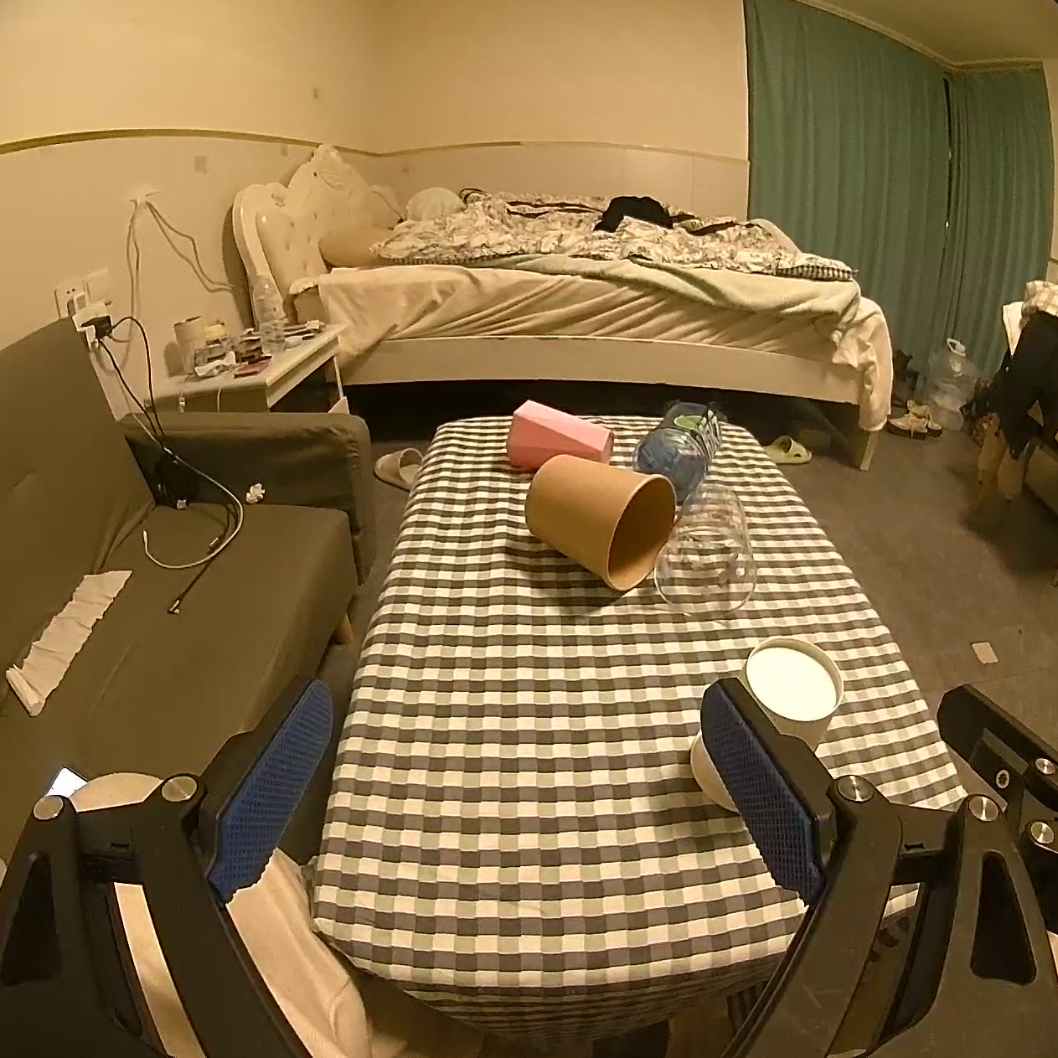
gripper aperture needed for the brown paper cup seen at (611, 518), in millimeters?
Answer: roughly 75 mm
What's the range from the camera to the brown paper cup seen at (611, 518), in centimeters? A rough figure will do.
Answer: roughly 34 cm
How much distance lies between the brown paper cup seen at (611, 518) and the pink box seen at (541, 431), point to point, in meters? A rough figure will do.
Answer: roughly 0.19 m
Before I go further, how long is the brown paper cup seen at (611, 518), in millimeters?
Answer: roughly 116 mm
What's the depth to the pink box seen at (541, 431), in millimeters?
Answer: roughly 499 mm
